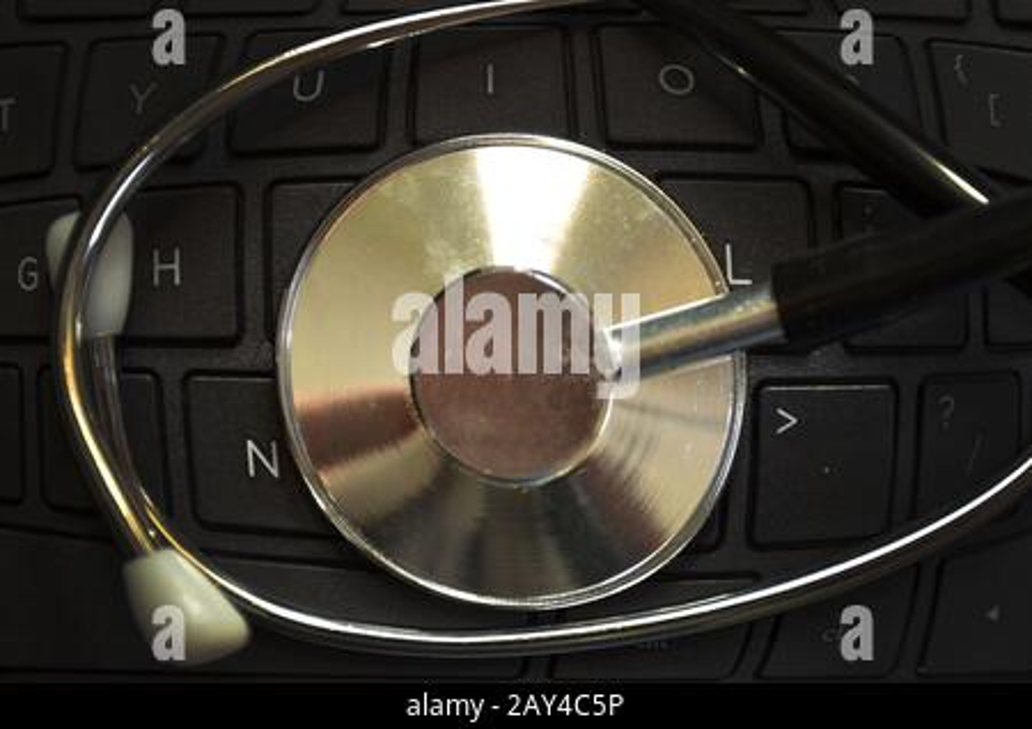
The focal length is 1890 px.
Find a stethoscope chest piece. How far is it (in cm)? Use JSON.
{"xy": [503, 374], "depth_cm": 18.5}
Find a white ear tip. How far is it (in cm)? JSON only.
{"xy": [182, 610], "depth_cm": 17.8}
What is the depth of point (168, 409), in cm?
18.8
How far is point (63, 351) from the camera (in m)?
0.182
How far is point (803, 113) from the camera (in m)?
0.186
